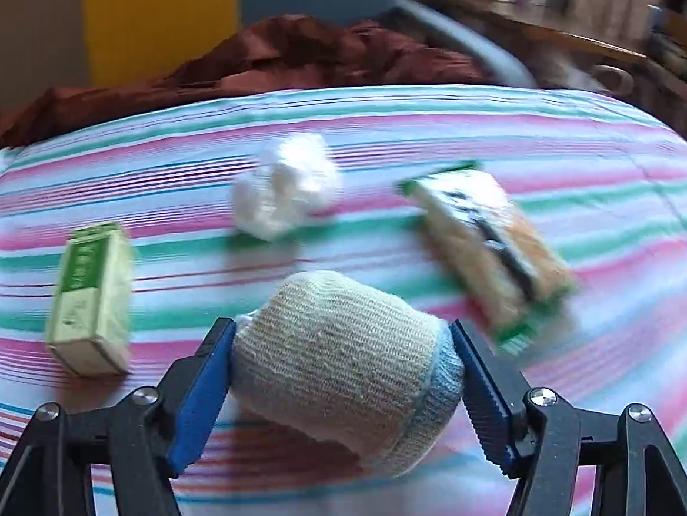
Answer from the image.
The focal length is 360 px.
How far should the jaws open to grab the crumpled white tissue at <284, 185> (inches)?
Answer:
1.8 in.
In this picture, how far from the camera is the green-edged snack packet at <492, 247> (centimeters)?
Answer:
15.9 cm.
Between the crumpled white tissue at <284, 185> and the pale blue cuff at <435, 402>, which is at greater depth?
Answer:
The crumpled white tissue.
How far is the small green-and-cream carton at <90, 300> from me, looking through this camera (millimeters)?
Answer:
119 mm.
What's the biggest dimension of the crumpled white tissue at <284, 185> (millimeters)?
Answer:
65 mm.
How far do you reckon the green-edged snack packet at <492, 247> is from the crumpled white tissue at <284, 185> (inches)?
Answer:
4.1 in.
